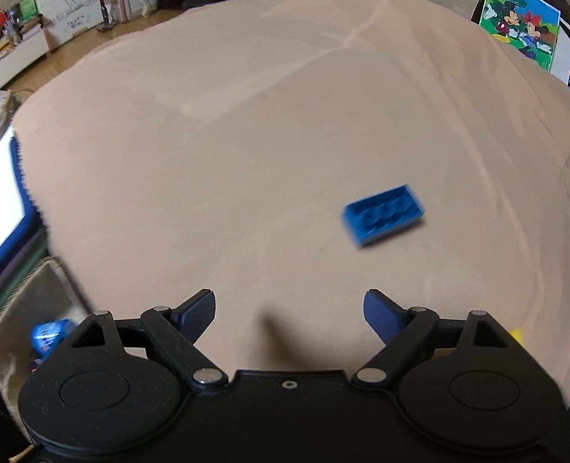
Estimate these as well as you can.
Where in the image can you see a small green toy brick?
I don't see the small green toy brick anywhere in the frame.
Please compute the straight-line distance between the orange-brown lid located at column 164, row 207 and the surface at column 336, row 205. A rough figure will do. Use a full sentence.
I can't spot any orange-brown lid.
Give the pixel coordinates of a blue brick.
column 383, row 214
Depth to the surface at column 524, row 213, please. A rough figure will do. Use a full sentence.
As far as I can tell, the surface at column 524, row 213 is 10 inches from the camera.
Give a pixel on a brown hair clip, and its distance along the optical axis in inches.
I don't see any brown hair clip in this image.
Depth check: which is nearer the camera, the surface at column 173, row 11 or the surface at column 134, row 38? Use a full sentence.
Comparing how far the surface at column 173, row 11 and the surface at column 134, row 38 are from the camera, the nearer is the surface at column 134, row 38.
